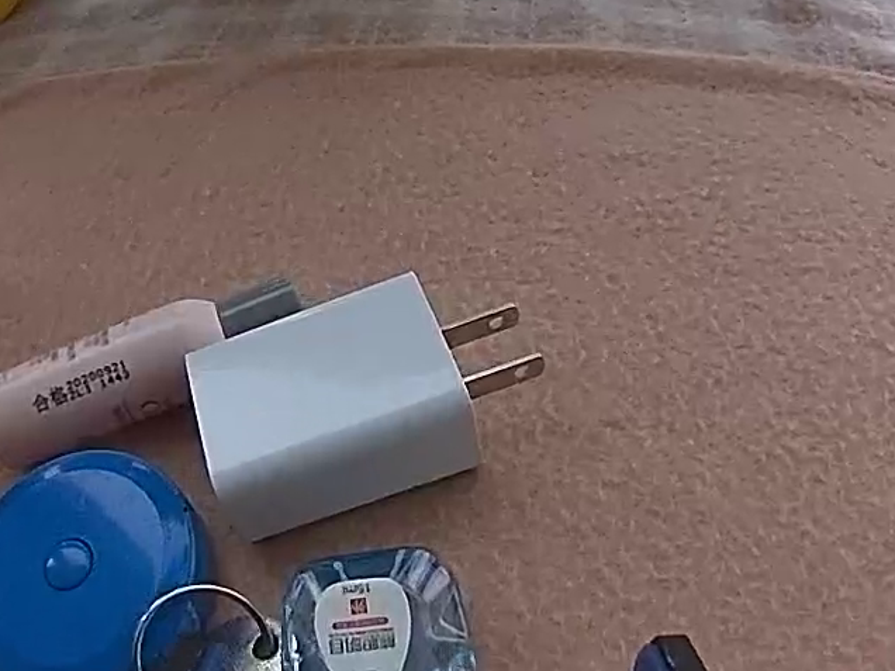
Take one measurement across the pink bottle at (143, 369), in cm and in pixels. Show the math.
True size ≈ 2.0 cm
Opposite edges: (124, 320), (161, 413)
Size in the image = sqrt((161 - 124)^2 + (413 - 320)^2) = 100 px
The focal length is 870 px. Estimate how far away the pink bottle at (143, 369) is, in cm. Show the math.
Distance = focal length * true size / size in the image = 870 * 2.0 / 100 = 17.4 cm
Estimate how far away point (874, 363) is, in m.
0.165
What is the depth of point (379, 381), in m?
0.149
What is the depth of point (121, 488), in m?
0.154
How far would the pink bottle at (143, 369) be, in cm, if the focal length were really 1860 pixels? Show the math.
Distance = focal length * true size / size in the image = 1860 * 2.0 / 100 = 37.2 cm
